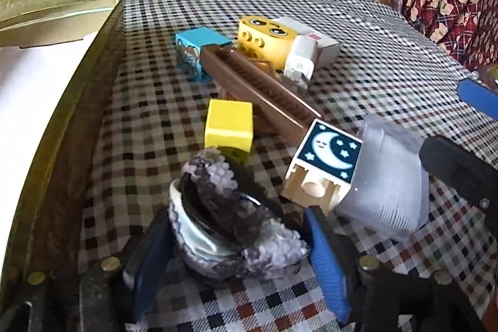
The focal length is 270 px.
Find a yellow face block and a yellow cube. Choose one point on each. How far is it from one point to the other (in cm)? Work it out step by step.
Yellow face block: at (262, 39), depth ≈ 22.7 cm
Yellow cube: at (230, 120), depth ≈ 14.3 cm
Offset in the image plane ≈ 8.6 cm
Depth offset = 22.7 - 14.3 = 8.4 cm
Distance = √(offset in the image plane² + depth offset²) = √(8.6² + 8.4²) = 12.0 cm
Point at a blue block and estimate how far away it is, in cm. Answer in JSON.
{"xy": [189, 41], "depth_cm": 20.0}
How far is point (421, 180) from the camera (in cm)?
14.0
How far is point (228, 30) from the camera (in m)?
0.30
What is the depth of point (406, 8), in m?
0.62
